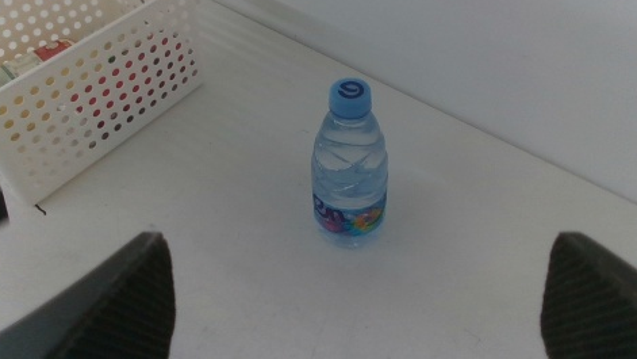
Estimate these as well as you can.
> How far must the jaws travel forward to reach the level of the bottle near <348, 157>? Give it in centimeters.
33.1
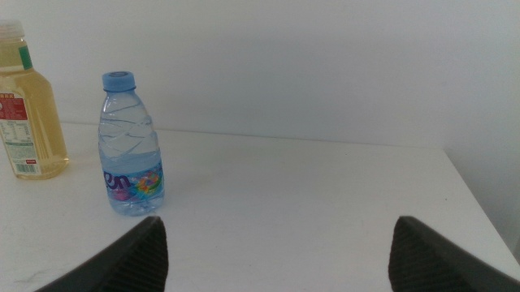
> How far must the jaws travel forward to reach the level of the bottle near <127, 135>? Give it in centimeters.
27.4
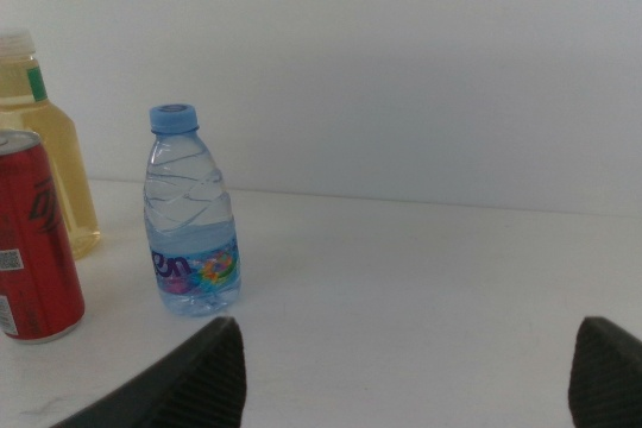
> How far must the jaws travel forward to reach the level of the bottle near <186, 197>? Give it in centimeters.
27.5
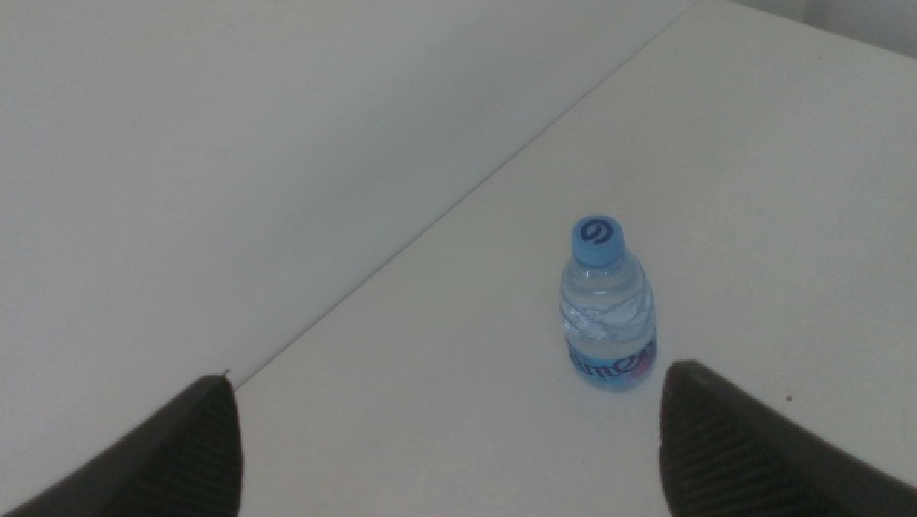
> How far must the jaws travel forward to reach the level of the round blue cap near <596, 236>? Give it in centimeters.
29.5
